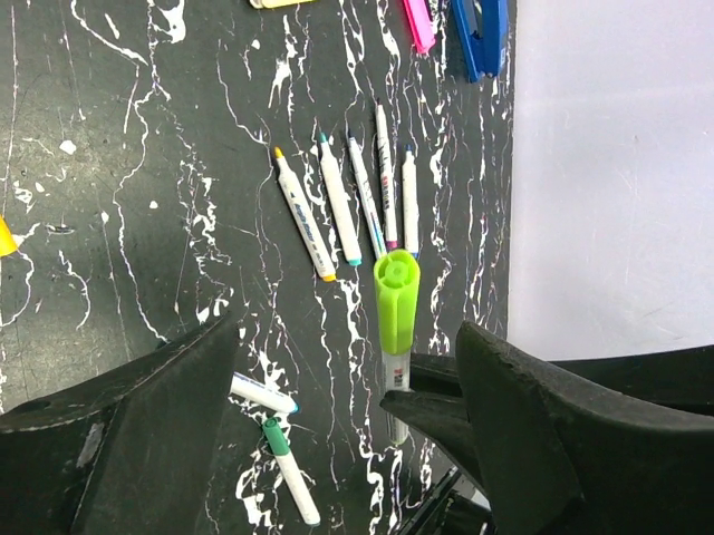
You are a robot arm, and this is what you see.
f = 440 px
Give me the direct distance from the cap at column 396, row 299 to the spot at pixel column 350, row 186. Approx. 10.4 in
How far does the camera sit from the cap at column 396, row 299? Approx. 4.6 in
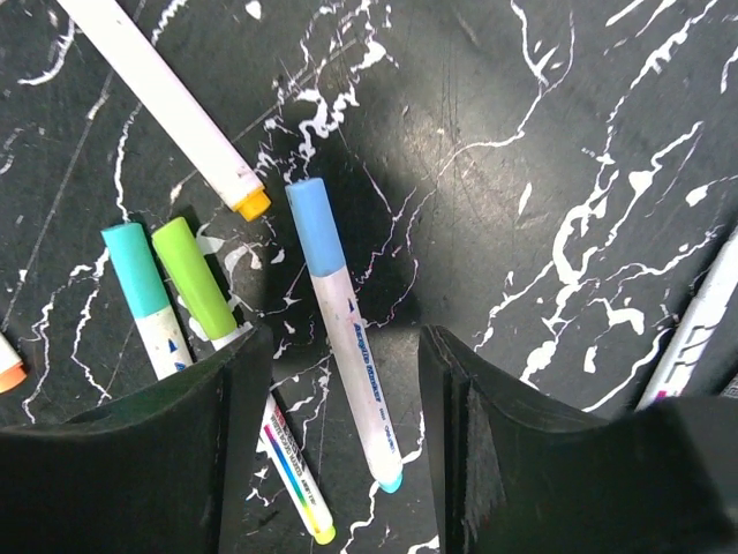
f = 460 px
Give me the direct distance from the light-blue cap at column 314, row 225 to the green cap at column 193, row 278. Approx. 1.7 in
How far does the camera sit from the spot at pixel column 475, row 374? Approx. 3.8 in
